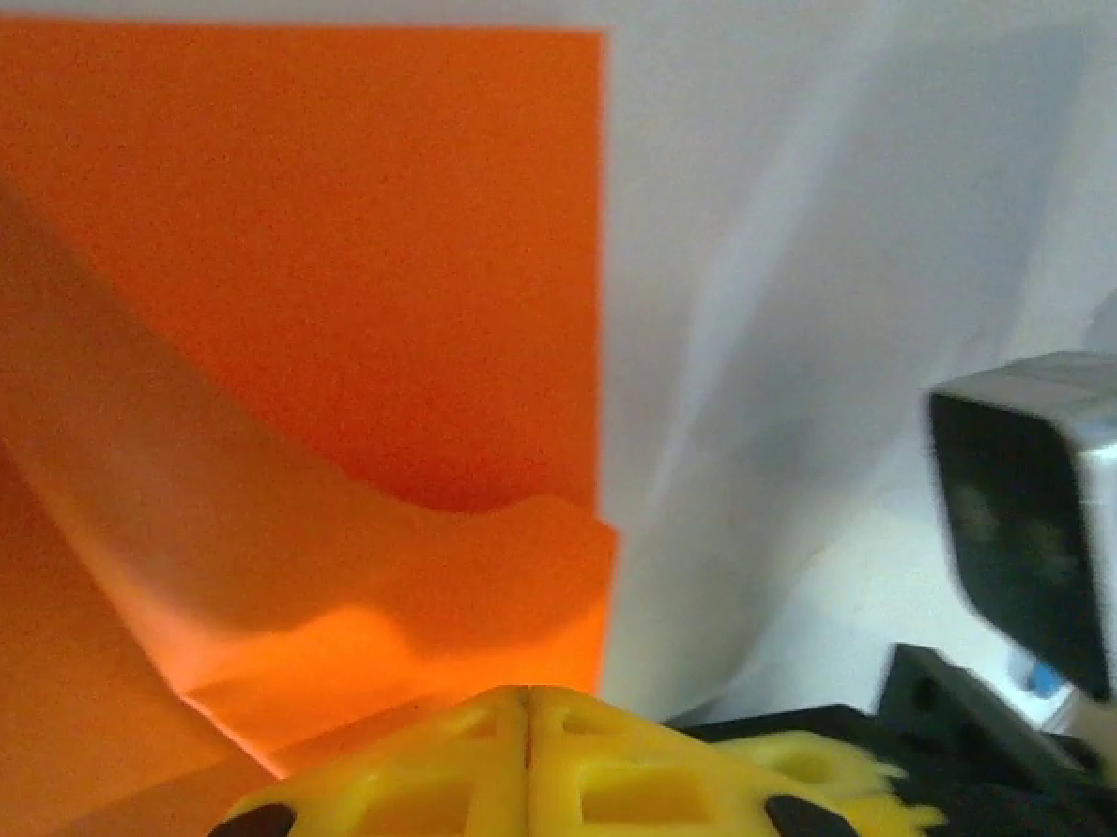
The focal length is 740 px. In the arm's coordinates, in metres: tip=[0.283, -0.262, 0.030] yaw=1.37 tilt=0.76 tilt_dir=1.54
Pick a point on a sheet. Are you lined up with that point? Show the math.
Sheet: at (293, 282)
Spot straight below the gripper: (464, 678)
Gap right in the picture ~ -0.019 m
Gap up in the picture ~ 0.055 m
Picture right, in the arm's axes = (cos(yaw), sin(yaw)) = (cos(1.37), sin(1.37)) = (0.199, 0.980)
Picture up, in the arm's axes = (-sin(yaw), cos(yaw)) = (-0.980, 0.199)
Move = gap right * picture right + gap up * picture up = -0.019 * (0.199, 0.980) + 0.055 * (-0.980, 0.199) = (-0.058, -0.008) m
New position = tip + move = (0.283, -0.262) + (-0.058, -0.008) = (0.225, -0.270) m
Distance to move = sqrt((-0.058)**2 + (-0.008)**2) = 0.059 m
Lined up (within 0.02 m)? 0.059 >= 0.02, so no
